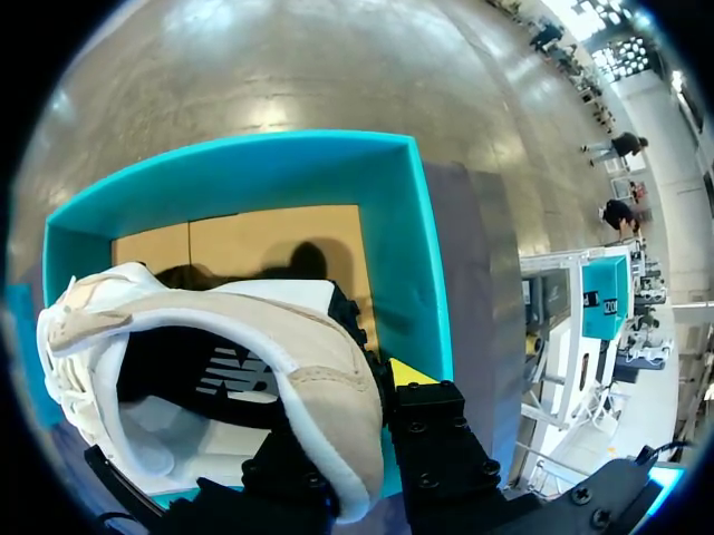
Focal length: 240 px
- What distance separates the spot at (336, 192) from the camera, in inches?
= 9.1
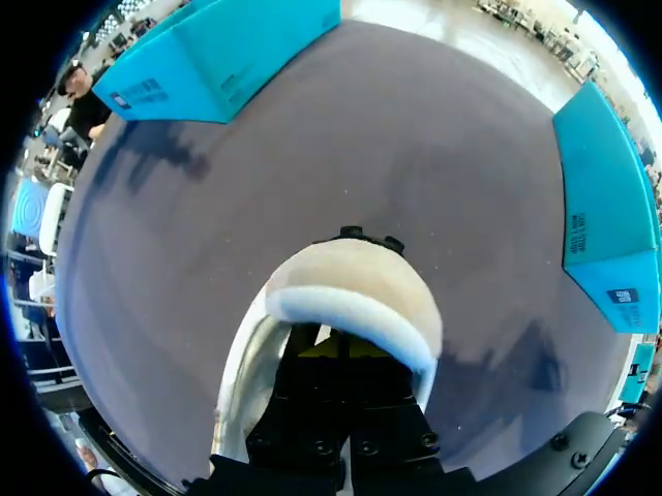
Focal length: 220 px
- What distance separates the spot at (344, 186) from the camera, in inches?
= 6.6
